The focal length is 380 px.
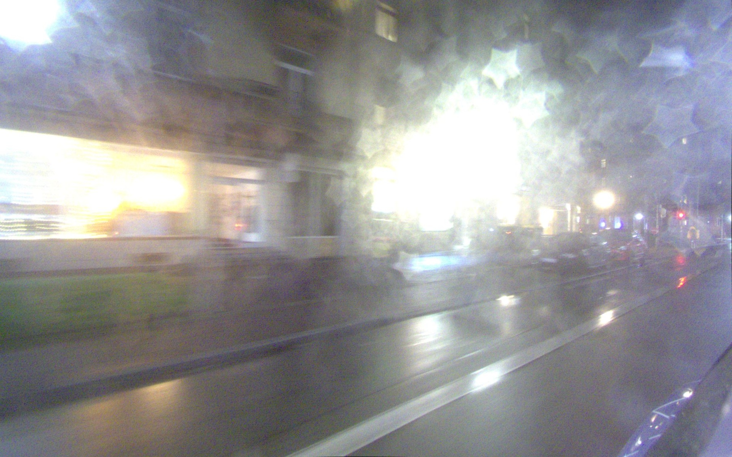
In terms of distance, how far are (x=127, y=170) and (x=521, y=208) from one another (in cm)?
2013

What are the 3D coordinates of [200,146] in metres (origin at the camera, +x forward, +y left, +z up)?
(11.00, 4.66, 2.19)

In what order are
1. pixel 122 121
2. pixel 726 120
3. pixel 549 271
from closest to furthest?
1. pixel 122 121
2. pixel 549 271
3. pixel 726 120

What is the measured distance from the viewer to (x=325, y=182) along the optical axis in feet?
46.4

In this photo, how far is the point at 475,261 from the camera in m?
14.1

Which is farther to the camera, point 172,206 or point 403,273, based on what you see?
point 172,206

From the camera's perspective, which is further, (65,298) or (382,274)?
(382,274)

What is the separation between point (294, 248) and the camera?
13.3 metres

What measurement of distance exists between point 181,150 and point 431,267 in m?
8.08

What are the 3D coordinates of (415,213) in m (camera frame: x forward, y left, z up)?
(16.63, -2.39, 0.45)

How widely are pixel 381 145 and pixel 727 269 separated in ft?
45.0

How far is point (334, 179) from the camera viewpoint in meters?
14.3

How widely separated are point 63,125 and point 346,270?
7.71m

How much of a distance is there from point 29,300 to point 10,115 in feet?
18.3

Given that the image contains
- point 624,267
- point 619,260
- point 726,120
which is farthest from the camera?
point 726,120

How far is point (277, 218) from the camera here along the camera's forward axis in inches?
494

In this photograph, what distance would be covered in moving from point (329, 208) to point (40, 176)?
8.29 m

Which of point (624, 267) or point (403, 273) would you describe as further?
point (624, 267)

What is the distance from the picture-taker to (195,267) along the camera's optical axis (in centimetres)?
1001

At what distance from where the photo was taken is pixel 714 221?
67489 mm

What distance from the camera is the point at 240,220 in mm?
12423

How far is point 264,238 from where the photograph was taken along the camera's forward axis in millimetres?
12925

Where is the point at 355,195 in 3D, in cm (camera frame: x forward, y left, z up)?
(1463, 21, 107)
